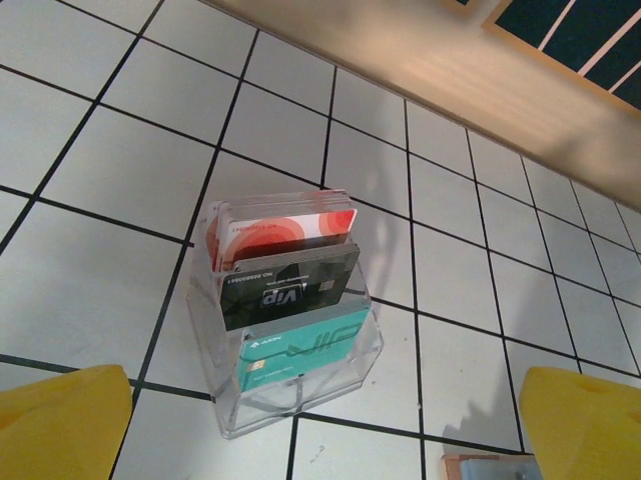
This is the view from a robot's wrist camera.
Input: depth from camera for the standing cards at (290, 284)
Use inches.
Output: 9.7
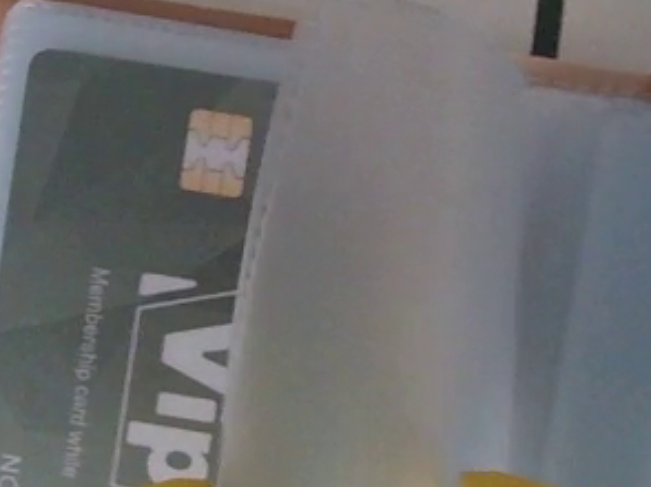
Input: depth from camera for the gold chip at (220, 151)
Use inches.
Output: 4.6
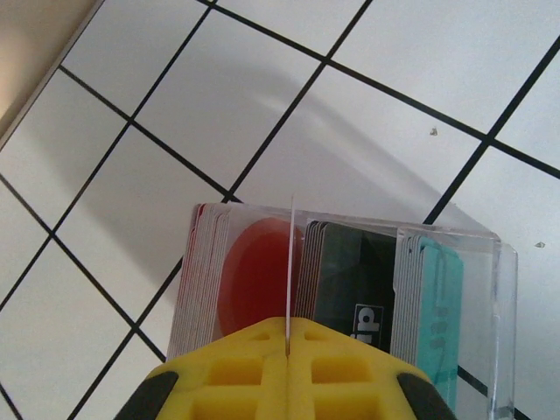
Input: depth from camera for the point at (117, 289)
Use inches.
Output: 8.7
